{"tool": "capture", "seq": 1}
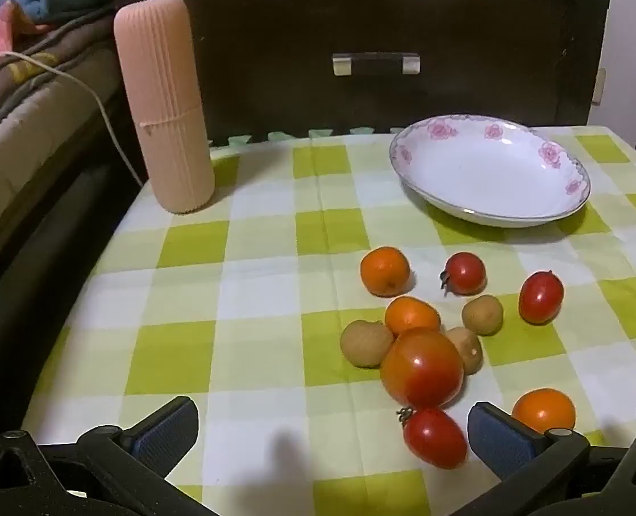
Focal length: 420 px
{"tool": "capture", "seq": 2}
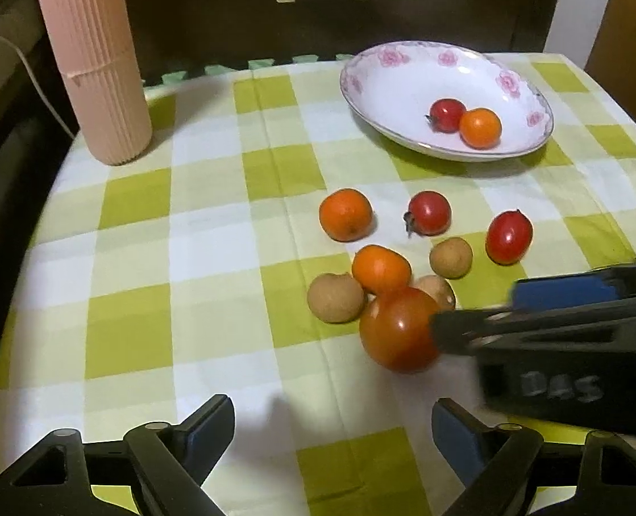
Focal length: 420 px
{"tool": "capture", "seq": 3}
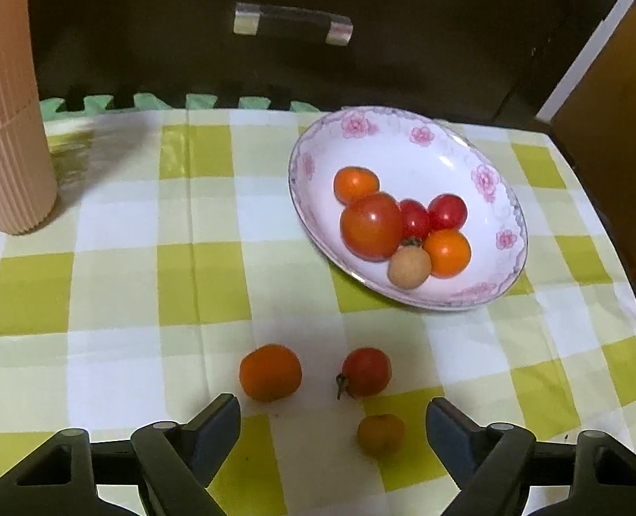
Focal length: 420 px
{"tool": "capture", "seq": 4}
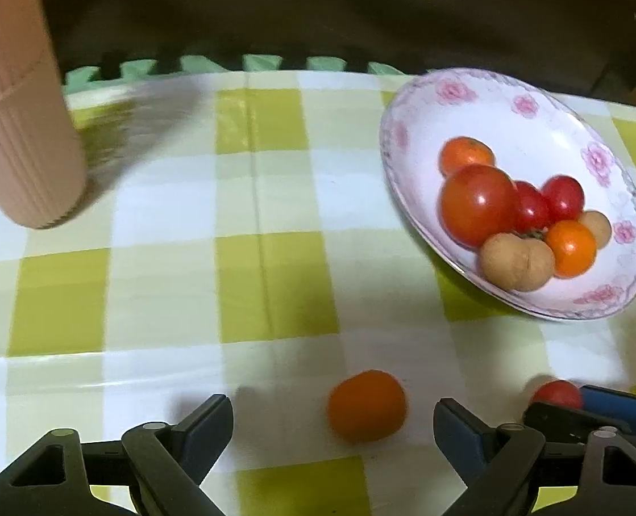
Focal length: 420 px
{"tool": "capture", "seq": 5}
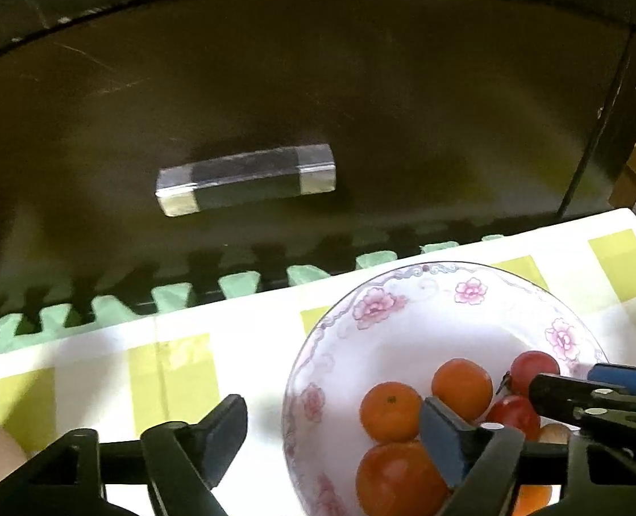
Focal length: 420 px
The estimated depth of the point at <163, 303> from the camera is 26.6 centimeters.
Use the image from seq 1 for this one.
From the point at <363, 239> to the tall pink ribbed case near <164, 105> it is 18.8 centimeters.
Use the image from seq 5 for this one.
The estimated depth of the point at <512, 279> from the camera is 23.1 centimeters.
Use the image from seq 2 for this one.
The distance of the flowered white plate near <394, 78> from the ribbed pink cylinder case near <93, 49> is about 26.3 centimeters.
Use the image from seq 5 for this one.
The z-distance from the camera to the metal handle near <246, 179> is 20.7 centimeters.
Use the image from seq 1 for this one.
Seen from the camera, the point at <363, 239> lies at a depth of 32.8 centimeters.
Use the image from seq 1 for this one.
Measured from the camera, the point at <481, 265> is 27.4 centimeters away.
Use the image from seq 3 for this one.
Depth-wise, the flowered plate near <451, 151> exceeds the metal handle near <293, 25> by 5.4 centimeters.
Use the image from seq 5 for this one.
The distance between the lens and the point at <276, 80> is 18.9 centimeters.
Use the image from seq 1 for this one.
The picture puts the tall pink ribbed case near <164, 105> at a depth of 30.0 centimeters.
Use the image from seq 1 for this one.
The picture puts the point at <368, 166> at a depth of 41.1 centimeters.
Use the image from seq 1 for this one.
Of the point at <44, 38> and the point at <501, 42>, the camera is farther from the point at <501, 42>.
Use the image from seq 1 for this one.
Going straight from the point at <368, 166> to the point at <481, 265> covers 17.7 centimeters.
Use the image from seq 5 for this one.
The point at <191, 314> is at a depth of 25.9 centimeters.
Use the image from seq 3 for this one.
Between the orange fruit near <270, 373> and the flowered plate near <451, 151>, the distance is 24.4 centimeters.
